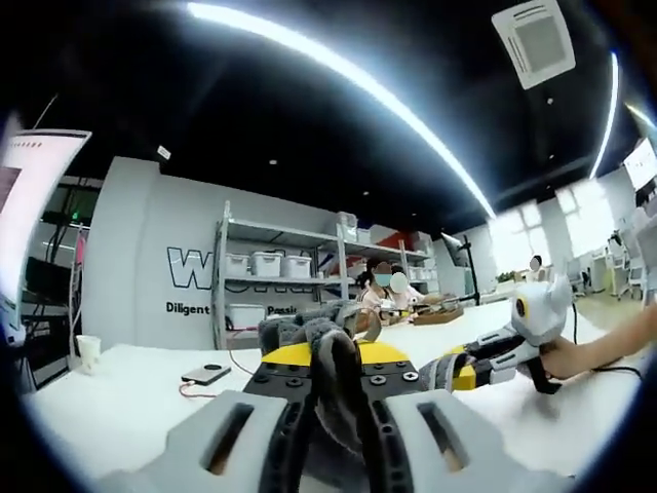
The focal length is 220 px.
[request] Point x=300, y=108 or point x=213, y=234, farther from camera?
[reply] Point x=213, y=234 is the farther one.
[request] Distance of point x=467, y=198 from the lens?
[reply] 12.9 feet or so.
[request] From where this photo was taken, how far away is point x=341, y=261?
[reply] 8.8 feet.
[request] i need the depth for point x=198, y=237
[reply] That's 7.5 feet.
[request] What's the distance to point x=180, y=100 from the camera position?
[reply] It's about 4.4 feet away.
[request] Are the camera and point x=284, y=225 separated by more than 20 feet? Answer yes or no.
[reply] No.
